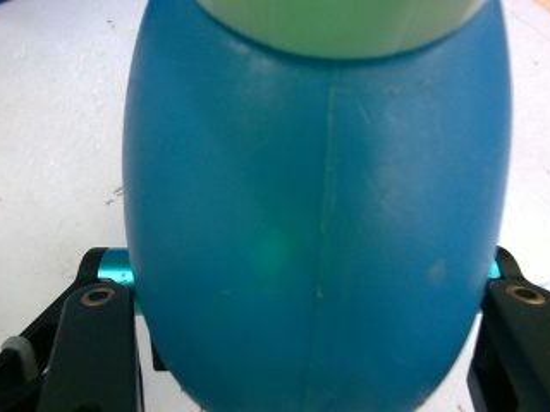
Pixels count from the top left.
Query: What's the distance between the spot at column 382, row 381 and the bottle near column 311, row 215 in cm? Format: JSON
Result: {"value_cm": 3.2}
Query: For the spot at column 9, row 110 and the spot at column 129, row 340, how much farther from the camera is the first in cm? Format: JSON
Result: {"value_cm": 17.7}
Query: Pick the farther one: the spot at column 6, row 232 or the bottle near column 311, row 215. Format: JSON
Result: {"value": "spot at column 6, row 232"}
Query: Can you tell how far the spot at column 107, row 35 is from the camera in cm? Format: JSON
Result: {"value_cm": 26.6}
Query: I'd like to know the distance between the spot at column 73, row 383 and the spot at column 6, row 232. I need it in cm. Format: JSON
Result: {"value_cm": 19.7}
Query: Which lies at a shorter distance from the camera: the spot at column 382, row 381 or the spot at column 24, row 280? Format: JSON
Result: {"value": "spot at column 382, row 381"}
